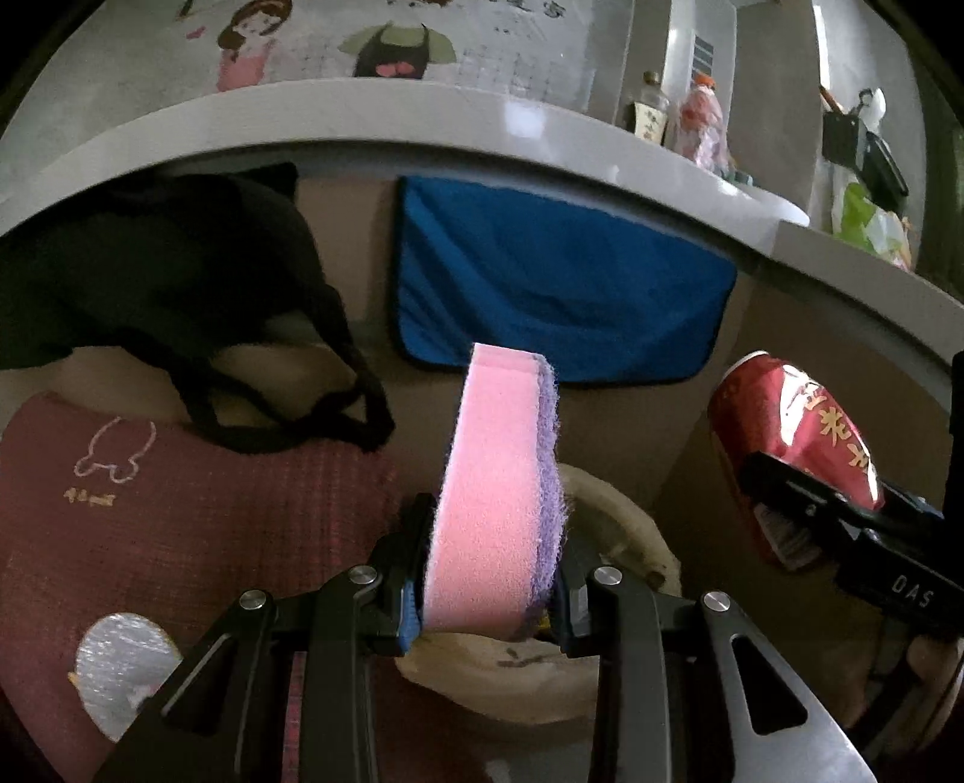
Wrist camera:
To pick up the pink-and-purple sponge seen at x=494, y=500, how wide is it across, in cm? Maybe 3.1 centimetres.
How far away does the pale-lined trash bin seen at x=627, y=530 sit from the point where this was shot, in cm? The camera is 33.4 centimetres from the pale-lined trash bin seen at x=627, y=530.
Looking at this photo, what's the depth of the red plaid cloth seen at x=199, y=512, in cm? The camera is 24.4 centimetres from the red plaid cloth seen at x=199, y=512.
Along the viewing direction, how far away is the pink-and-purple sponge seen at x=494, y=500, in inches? 3.4 inches.
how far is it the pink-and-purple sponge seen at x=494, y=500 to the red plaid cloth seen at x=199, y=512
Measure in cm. Close to 30.5 centimetres.
